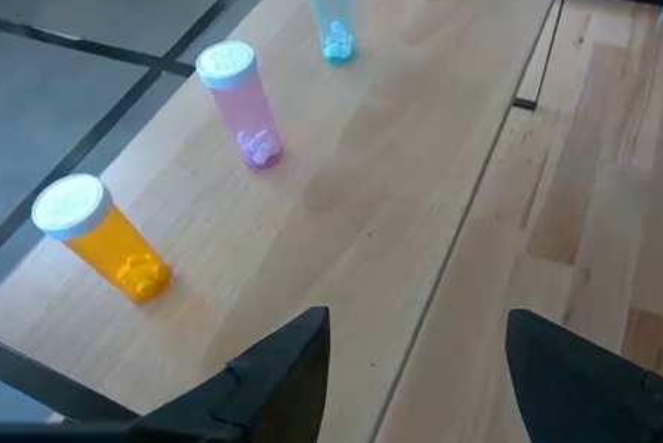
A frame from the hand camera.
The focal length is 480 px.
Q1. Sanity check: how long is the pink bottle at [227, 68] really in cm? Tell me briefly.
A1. 6.4 centimetres or so.

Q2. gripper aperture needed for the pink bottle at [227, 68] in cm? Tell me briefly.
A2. It's about 2.3 centimetres across.

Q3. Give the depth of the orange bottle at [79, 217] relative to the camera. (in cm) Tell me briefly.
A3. Estimated at 17.0 centimetres.

